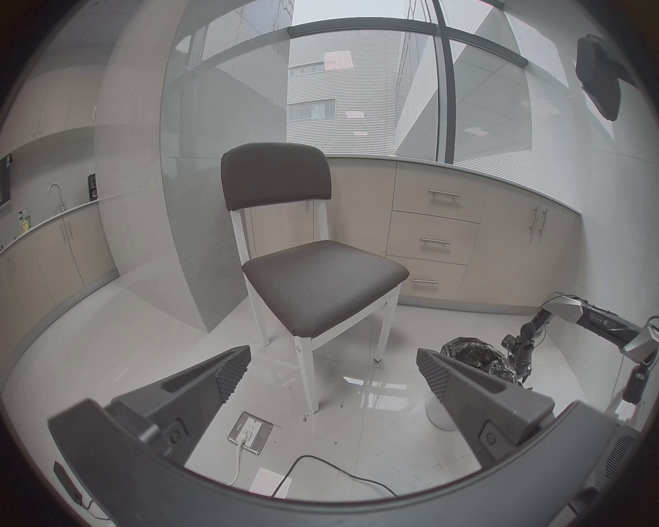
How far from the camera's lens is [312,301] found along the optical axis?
348 millimetres

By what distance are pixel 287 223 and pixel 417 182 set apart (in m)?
0.669

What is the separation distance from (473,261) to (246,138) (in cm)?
141.4

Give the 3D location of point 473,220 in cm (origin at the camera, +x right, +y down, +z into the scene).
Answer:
(67.9, -20.4, 68.7)

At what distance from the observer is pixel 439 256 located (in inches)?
31.81

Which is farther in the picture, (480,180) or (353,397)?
(480,180)

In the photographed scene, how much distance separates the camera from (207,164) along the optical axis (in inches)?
24.75

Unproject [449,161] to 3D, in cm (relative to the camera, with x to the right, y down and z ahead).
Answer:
(79.0, -67.2, 93.3)

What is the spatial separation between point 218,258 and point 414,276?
1013mm

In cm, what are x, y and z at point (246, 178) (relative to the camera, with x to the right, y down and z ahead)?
(-23.8, -24.5, 45.3)

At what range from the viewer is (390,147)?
43.99 inches

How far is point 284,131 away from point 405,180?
110.9cm

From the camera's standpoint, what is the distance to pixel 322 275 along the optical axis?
0.441 meters

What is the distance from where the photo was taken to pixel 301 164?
21.84 inches

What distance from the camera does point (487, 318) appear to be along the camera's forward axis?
34.40 inches

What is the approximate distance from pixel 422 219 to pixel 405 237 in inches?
4.66

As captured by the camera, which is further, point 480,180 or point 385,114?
point 385,114

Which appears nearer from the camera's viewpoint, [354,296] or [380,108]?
[354,296]

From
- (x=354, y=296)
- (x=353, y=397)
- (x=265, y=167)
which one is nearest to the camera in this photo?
(x=354, y=296)

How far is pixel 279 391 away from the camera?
21.68 inches

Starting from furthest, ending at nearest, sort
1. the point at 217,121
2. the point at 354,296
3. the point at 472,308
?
the point at 472,308
the point at 217,121
the point at 354,296

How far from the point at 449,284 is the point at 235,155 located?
3.607ft

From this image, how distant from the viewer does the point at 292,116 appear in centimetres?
116.6
